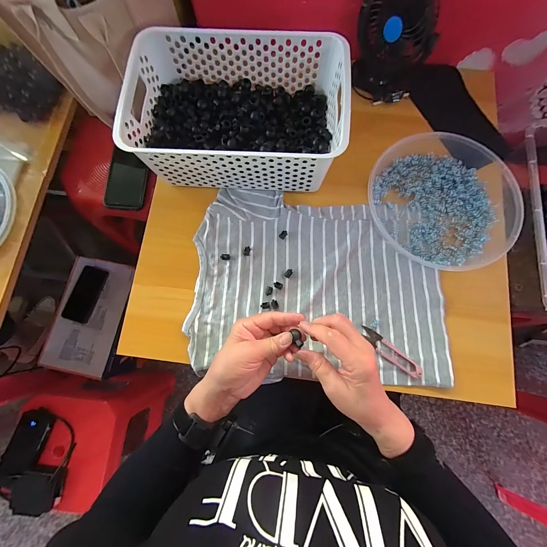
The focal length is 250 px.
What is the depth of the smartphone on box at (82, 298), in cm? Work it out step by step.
Opposite edges: (97, 267), (73, 321)
Physical size ≈ 18.0 cm
Size in the image = √((97 − 73)² + (321 − 267)²) = 59 px
Distance from the camera = focal length × physical size / size in the image = 250 × 18.0 / 59 = 76.3 cm
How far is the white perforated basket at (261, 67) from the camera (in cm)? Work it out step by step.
Opposite edges: (116, 109), (350, 109)
Physical size ≈ 36.9 cm
Size in the image = 350 − 116 = 234 px
Distance from the camera = focal length × physical size / size in the image = 250 × 36.9 / 234 = 39.4 cm
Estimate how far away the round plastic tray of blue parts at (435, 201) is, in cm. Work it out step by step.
Opposite edges: (368, 203), (523, 203)
Physical size ≈ 24.9 cm
Size in the image = 523 − 368 = 155 px
Distance from the camera = focal length × physical size / size in the image = 250 × 24.9 / 155 = 40.2 cm
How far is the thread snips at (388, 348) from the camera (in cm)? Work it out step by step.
Opposite edges: (362, 328), (422, 376)
Physical size ≈ 11.2 cm
Size in the image = √((422 − 362)² + (376 − 328)²) = 77 px
Distance from the camera = focal length × physical size / size in the image = 250 × 11.2 / 77 = 36.4 cm
